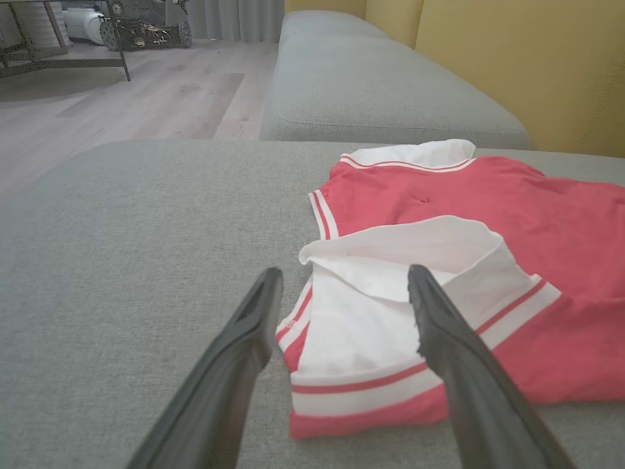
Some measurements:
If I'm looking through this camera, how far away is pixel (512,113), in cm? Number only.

74.3

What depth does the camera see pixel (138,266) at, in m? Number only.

0.228

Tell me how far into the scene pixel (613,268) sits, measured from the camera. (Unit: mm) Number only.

203

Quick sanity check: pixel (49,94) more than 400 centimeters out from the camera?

no

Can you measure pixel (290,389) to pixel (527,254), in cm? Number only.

19.6

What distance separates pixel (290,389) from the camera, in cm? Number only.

16.2

